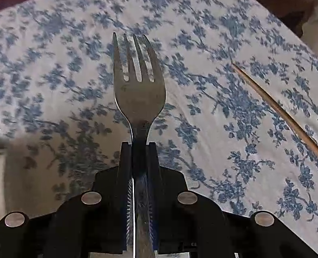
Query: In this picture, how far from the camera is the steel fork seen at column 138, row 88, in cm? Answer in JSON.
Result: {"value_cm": 14.4}
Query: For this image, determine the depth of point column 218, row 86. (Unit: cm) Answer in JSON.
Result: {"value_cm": 36.5}
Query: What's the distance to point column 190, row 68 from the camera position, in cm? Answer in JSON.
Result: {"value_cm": 38.1}
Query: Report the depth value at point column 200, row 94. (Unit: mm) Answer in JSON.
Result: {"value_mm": 357}
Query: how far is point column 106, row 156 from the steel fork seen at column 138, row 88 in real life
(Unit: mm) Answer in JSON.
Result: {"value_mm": 179}
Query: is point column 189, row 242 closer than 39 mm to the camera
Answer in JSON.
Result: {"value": false}
